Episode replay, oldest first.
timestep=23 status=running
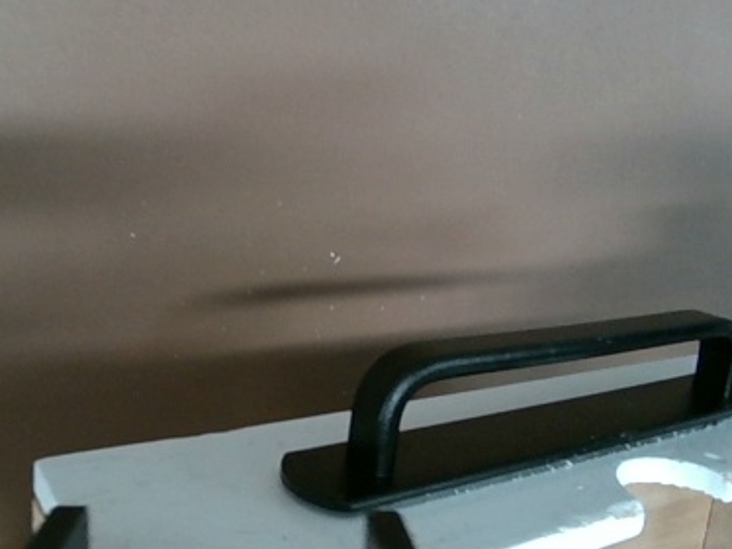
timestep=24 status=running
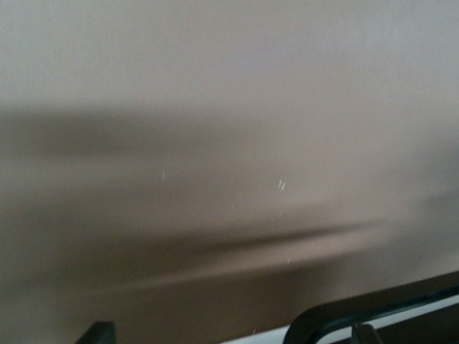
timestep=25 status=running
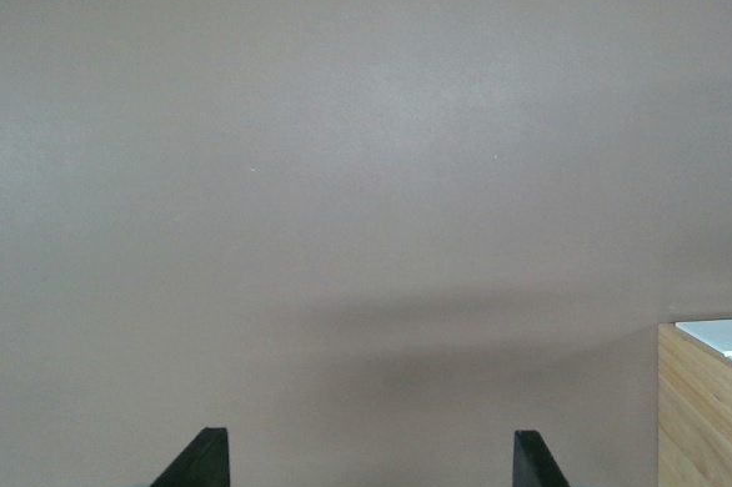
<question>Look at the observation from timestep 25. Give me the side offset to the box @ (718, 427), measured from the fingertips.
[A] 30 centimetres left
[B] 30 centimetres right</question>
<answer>B</answer>
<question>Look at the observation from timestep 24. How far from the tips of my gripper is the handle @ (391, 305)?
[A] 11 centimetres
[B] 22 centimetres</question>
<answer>A</answer>
